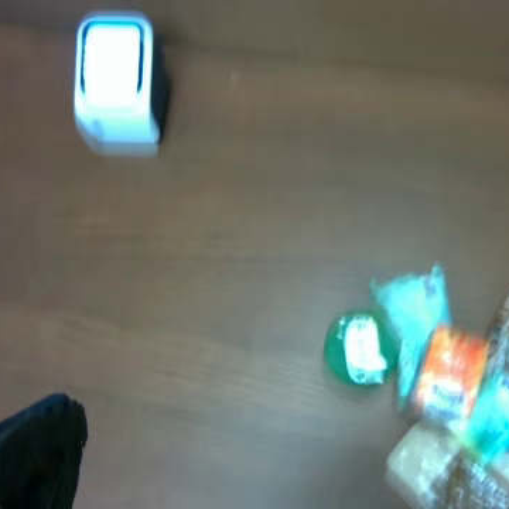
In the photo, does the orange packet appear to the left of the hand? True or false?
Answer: false
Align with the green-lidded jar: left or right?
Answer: Right, that's it.
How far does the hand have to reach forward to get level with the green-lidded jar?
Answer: 263 mm ahead.
